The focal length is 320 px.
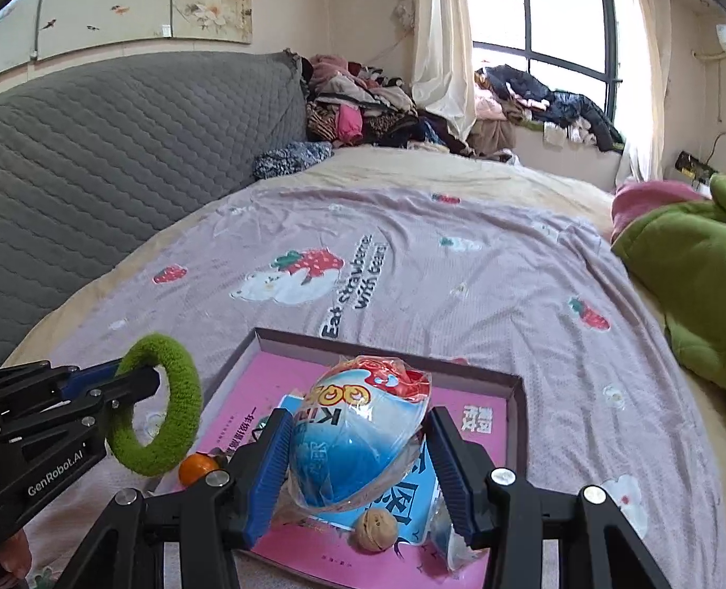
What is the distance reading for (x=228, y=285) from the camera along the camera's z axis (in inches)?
18.99

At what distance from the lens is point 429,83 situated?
187.8cm

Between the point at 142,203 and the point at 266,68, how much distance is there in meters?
0.949

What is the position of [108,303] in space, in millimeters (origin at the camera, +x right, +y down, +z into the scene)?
(-464, 1, 458)

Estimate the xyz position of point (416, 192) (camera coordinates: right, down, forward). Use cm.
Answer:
(13.4, -26.2, 79.2)

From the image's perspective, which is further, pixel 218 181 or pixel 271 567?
pixel 218 181

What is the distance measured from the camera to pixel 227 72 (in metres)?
0.966

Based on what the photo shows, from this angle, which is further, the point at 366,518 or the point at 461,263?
the point at 461,263

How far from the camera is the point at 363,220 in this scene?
2.163 feet

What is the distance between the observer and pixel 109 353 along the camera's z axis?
356mm

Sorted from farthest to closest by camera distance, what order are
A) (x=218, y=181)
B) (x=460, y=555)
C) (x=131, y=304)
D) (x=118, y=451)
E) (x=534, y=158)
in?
(x=534, y=158), (x=218, y=181), (x=131, y=304), (x=460, y=555), (x=118, y=451)

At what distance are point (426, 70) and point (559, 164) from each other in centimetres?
126.5

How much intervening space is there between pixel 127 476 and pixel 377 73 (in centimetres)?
265.3

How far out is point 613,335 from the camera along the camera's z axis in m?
0.362

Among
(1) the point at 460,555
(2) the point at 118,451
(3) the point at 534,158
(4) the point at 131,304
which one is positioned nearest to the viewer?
(2) the point at 118,451

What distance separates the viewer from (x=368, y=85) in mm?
1797

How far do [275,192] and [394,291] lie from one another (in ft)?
1.858

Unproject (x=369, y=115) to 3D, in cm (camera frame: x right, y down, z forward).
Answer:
(3.6, -100.8, 161.7)

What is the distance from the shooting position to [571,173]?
83.09 inches

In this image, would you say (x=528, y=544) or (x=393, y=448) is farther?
(x=393, y=448)

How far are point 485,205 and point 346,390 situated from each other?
0.747m

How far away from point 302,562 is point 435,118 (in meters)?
2.219

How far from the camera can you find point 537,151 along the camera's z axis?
2134mm
